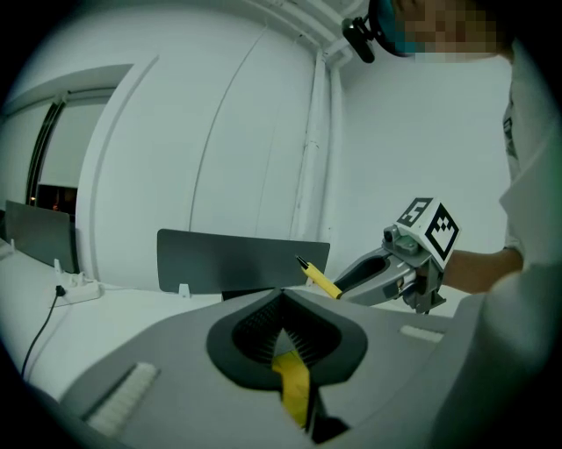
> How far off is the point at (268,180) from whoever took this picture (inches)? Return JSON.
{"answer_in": 25.6}
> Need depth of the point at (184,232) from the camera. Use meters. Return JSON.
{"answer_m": 0.384}
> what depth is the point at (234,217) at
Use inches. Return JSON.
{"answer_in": 23.3}
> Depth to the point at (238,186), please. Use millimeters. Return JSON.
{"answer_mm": 583}
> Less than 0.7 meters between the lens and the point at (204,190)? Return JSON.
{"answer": true}
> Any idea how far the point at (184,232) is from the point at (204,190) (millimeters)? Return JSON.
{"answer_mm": 215}
